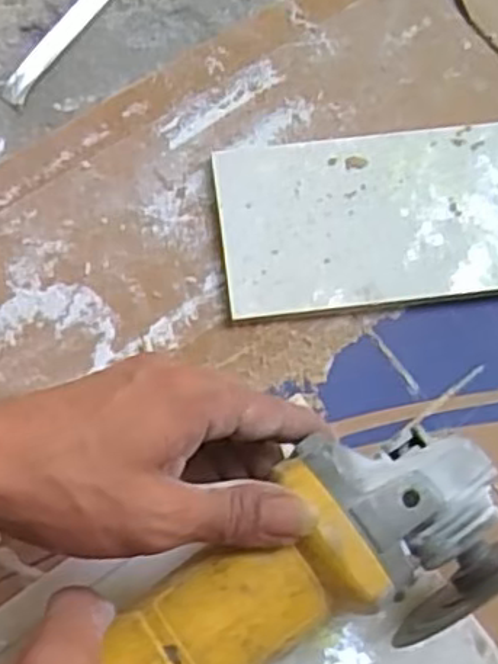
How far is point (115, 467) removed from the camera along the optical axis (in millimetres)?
310

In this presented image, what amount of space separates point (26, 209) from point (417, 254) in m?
0.216

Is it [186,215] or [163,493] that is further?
[186,215]

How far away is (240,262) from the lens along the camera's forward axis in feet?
1.510

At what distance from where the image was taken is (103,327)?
45.9 centimetres

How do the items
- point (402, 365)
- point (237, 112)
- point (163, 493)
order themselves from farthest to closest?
1. point (237, 112)
2. point (402, 365)
3. point (163, 493)

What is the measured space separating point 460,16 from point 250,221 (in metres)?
0.194

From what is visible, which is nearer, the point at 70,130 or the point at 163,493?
the point at 163,493

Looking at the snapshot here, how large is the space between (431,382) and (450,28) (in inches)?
8.89

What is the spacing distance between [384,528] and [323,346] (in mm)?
138

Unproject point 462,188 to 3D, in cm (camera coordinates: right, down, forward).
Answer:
(11.9, -8.0, 47.5)

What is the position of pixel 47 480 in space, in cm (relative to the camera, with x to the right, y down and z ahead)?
(-7.1, 5.2, 30.1)

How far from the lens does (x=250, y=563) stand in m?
0.341

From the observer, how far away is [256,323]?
0.456 meters

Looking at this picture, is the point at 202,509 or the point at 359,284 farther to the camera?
the point at 359,284

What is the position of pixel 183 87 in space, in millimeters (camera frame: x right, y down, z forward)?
(-38, -143, 505)

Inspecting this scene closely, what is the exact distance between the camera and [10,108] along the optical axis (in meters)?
0.519

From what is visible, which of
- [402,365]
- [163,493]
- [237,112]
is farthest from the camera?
[237,112]

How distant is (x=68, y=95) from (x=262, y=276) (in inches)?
6.77

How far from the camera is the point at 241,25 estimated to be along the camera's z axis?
52.7cm

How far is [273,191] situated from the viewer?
476 mm

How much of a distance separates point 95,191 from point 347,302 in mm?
156

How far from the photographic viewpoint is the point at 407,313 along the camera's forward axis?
46.4cm
